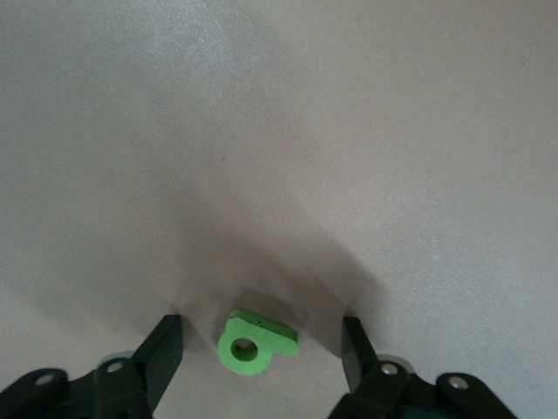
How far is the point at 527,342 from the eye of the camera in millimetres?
144

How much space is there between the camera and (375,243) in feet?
0.463

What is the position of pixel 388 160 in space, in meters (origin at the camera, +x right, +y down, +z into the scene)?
(0.043, -0.021, 0.136)

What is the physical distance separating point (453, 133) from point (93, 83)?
14.7 centimetres

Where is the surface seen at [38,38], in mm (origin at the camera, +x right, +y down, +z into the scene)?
(-98, -70, 135)

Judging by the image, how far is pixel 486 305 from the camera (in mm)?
143

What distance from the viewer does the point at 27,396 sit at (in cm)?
9.4

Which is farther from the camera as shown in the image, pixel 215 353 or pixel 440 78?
pixel 215 353

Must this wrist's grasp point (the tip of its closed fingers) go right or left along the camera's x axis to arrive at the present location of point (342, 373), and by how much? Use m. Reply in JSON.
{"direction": "right", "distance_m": 0.037}

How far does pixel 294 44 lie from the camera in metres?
0.131

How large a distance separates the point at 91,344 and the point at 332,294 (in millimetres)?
112

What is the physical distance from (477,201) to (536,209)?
24 millimetres

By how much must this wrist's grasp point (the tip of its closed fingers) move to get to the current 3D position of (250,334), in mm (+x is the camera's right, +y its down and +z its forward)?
(-3, -12, -23)

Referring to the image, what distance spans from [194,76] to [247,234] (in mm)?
67

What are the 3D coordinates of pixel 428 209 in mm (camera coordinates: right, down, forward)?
(60, -1, 138)

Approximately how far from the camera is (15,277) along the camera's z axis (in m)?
0.150

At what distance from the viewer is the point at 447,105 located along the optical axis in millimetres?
132

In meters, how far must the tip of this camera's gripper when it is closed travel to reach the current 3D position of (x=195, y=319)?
0.035

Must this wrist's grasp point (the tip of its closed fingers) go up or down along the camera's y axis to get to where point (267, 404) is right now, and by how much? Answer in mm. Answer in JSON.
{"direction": "down", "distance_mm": 25}

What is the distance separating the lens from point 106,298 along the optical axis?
0.492ft

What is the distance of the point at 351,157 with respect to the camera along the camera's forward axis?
13.7 cm

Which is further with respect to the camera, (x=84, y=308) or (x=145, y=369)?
(x=84, y=308)

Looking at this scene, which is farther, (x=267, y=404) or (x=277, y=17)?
(x=267, y=404)

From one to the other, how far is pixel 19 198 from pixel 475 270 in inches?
7.77

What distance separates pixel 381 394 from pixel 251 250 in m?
0.073
